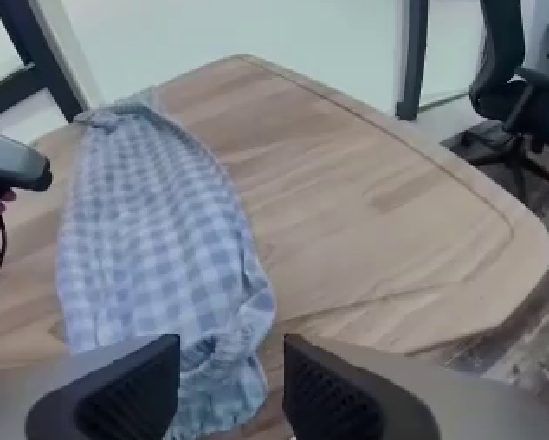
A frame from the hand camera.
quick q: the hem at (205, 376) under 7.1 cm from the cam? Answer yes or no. No
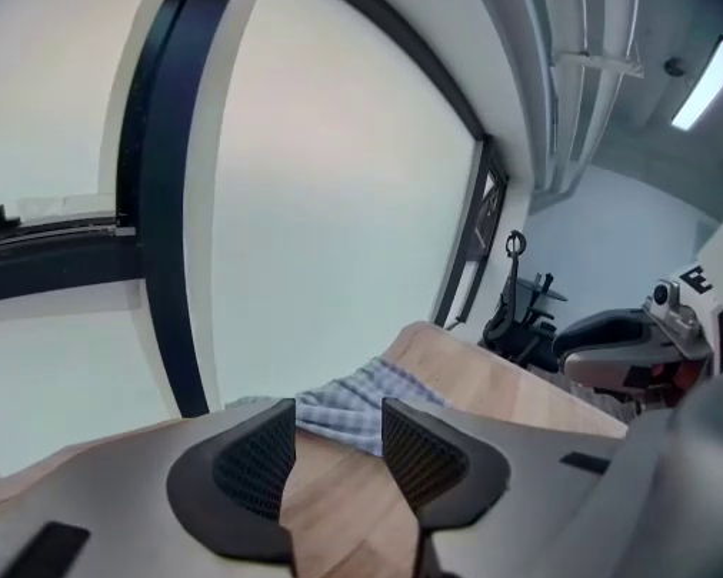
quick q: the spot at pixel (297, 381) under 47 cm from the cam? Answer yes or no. No
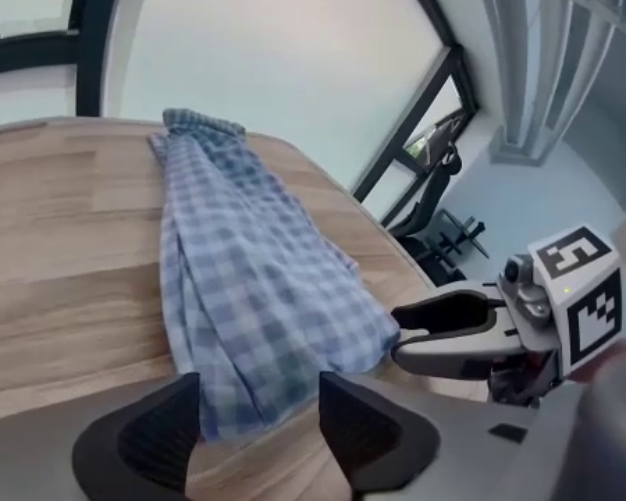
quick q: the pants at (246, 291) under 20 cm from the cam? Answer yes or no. Yes
